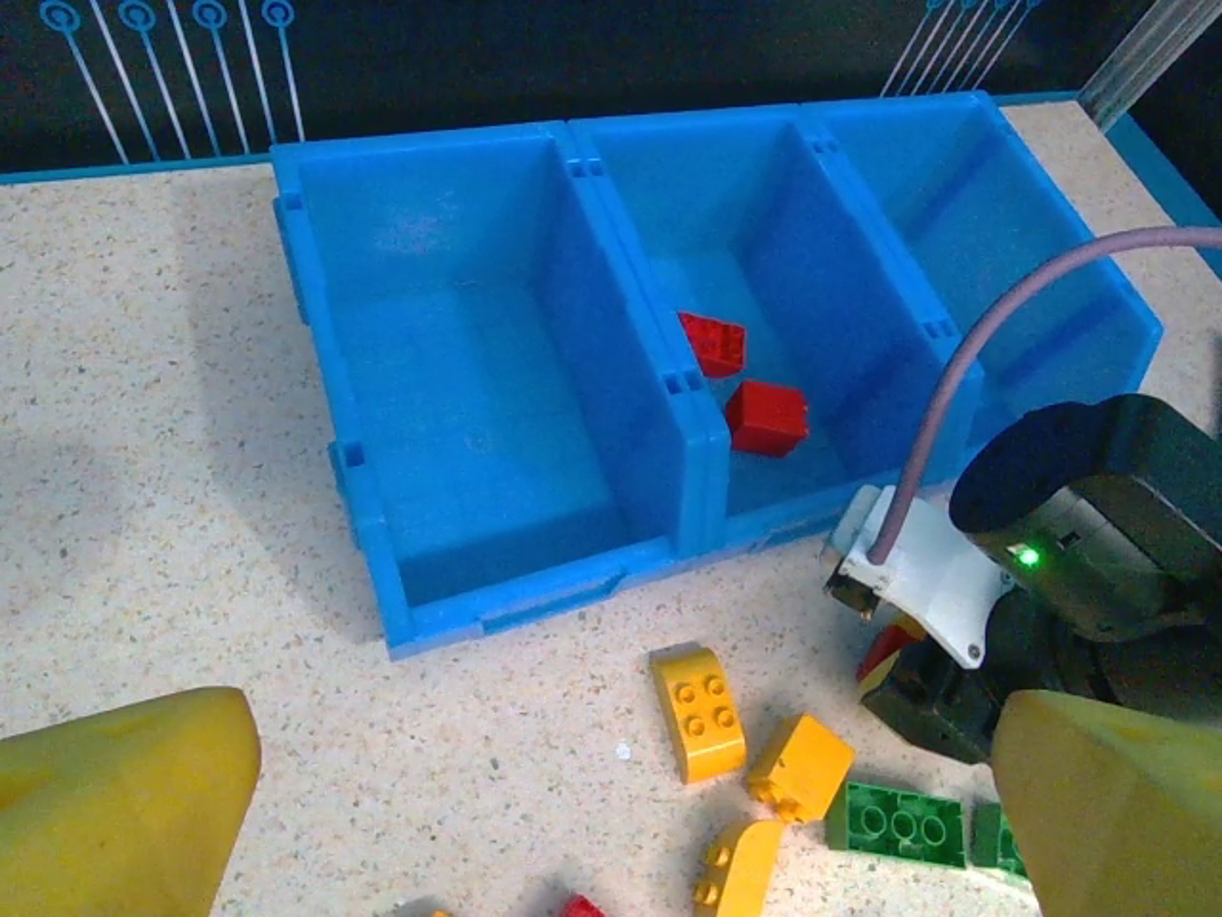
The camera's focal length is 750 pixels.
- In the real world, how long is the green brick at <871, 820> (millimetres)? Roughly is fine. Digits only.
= 69
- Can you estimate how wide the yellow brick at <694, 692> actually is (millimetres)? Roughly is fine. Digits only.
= 35
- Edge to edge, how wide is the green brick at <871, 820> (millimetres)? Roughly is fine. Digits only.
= 30
